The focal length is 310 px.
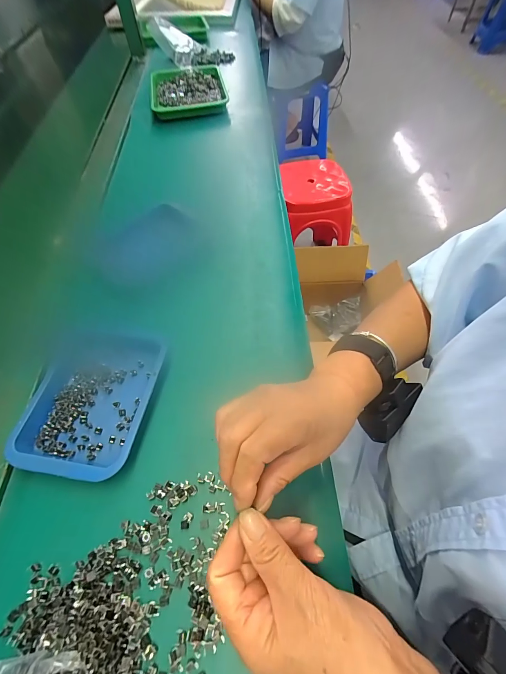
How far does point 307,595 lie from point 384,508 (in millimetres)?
209

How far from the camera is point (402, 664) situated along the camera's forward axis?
0.16 m

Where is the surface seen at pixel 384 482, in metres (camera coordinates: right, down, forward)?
(0.138, 0.152, 0.317)

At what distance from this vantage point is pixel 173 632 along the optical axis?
0.22 m

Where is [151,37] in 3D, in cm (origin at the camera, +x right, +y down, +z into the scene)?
(-27.3, -80.5, 86.2)

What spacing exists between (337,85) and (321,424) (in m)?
2.08

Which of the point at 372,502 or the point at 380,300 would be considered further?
the point at 380,300

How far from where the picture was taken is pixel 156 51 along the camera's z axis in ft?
2.88

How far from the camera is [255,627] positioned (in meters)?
0.16

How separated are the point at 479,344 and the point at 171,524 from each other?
0.28m

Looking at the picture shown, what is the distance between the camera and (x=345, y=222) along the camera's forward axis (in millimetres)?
1153

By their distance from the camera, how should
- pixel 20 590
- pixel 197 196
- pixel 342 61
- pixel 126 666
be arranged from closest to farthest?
pixel 126 666 < pixel 20 590 < pixel 197 196 < pixel 342 61

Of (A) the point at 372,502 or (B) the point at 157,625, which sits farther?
(A) the point at 372,502

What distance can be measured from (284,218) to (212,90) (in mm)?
486

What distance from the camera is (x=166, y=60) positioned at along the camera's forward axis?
872 millimetres

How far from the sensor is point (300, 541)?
20.8cm

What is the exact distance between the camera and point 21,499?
0.28m

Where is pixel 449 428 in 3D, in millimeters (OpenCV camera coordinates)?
(151, 71, 234)

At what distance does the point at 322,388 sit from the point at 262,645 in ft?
0.51

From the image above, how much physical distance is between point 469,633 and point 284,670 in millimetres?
114

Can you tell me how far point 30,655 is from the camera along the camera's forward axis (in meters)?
0.21

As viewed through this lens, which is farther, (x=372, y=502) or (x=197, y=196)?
(x=197, y=196)

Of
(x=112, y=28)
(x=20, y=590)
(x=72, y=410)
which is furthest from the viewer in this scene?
(x=112, y=28)
